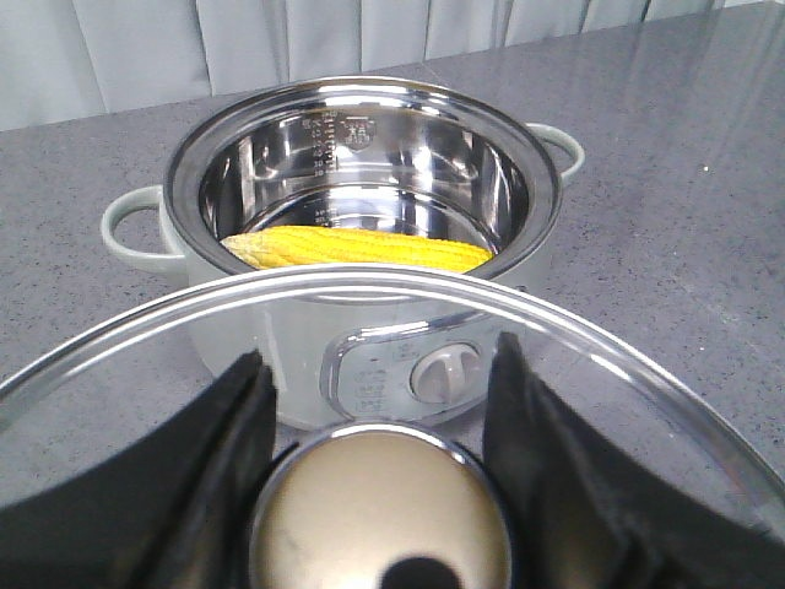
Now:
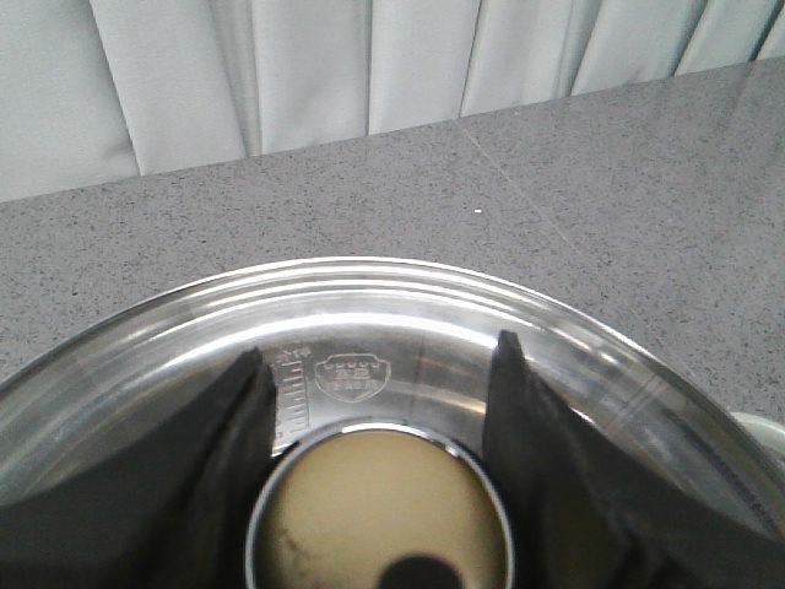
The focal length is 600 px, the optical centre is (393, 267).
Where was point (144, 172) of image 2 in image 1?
[215, 93]
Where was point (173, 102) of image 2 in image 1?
[235, 43]
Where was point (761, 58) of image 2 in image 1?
[647, 20]
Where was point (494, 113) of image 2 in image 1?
[449, 58]
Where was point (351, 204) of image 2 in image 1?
hidden
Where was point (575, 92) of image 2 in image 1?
[507, 43]
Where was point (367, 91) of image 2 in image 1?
[359, 40]
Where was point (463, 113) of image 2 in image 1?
[426, 57]
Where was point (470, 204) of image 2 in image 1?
hidden
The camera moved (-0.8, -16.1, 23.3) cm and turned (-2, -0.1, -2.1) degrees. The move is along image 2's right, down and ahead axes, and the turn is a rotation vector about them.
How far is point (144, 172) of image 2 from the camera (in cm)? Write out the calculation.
In image 1: (215, 93)
Lens distortion: small
Corrected for the turn = (215, 93) rotated by (2, 0.1, 2.1) degrees = (221, 64)
Parallax in y = 64 - 172 = -108 px
Pixels from centre = 64 - 267 = -203 px
Depth = (focal length × move down - pixels from centre × move ahead) / parallax = (600 × (-16.1) - (-203) × 23.3) / (-108) = (-9660 - (-4729.9)) / (-108) = -4930.1 / (-108) = 45.6 cm
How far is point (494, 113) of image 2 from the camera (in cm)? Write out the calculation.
In image 1: (449, 58)
Lens distortion: small
Corrected for the turn = (449, 58) rotated by (2, 0.1, 2.1) degrees = (459, 36)
Parallax in y = 36 - 113 = -77 px
Pixels from centre = 36 - 267 = -231 px
Depth = (focal length × move down - pixels from centre × move ahead) / parallax = (600 × (-16.1) - (-231) × 23.3) / (-77) = (-9660 - (-5382.3)) / (-77) = -4277.7 / (-77) = 55.6 cm
